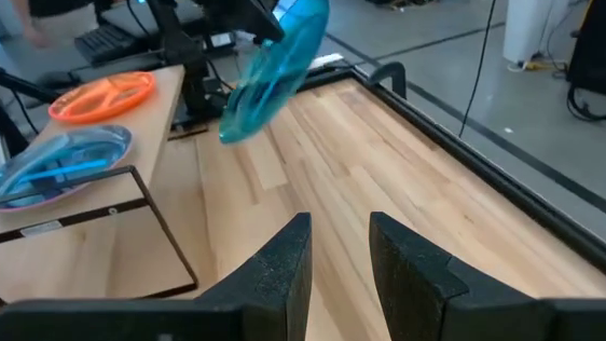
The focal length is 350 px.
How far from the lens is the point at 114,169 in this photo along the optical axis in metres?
0.366

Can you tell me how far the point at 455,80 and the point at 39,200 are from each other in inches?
105.48

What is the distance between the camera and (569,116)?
196.5 centimetres

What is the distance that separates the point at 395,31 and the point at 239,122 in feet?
12.116

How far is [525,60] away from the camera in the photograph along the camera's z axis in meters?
2.559

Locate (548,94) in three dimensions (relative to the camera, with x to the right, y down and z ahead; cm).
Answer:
(157.9, -48.9, 217.9)

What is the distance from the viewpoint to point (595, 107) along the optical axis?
1.945 meters

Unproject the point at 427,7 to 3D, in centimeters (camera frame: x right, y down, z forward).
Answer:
(150.0, -196.5, 410.6)

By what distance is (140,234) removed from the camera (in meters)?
0.523

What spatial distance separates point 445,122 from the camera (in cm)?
211.1

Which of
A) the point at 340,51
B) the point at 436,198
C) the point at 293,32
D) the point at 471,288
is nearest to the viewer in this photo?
the point at 471,288

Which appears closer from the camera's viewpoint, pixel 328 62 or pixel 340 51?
pixel 328 62

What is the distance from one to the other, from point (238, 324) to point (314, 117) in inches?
27.34

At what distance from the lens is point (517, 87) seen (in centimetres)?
230.6

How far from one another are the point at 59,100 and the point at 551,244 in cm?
71.6

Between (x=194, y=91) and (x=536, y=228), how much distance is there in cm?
66.4

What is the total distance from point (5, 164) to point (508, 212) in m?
0.614

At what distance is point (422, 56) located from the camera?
116.65 inches

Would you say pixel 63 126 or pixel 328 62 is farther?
pixel 328 62

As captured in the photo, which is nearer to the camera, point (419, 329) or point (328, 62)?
point (419, 329)

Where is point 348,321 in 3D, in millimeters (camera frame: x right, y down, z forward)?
(48, 156, 362)

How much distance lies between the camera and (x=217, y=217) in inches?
20.66

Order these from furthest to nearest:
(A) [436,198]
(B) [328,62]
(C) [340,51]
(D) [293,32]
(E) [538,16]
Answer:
(C) [340,51] > (E) [538,16] > (B) [328,62] > (A) [436,198] > (D) [293,32]
